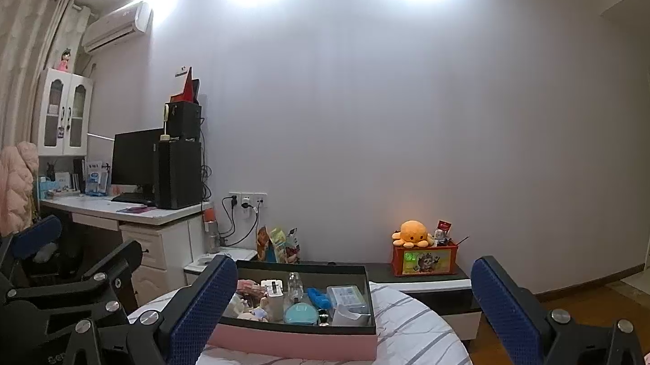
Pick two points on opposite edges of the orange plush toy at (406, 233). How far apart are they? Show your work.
Actual span ≈ 18.9 cm
Edges: (392, 234), (428, 233)
Apparent span = √((428 − 392)² + (234 − 233)²) = 36 px
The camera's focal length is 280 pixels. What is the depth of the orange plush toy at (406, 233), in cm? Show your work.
Depth = focal length × actual span ÷ apparent span = 280 × 18.9 ÷ 36 = 147.0 cm
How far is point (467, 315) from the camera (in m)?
1.175
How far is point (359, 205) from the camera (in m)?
1.556
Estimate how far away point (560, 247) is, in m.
1.544
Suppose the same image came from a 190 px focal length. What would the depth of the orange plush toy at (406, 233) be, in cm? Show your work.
Depth = focal length × actual span ÷ apparent span = 190 × 18.9 ÷ 36 = 99.7 cm
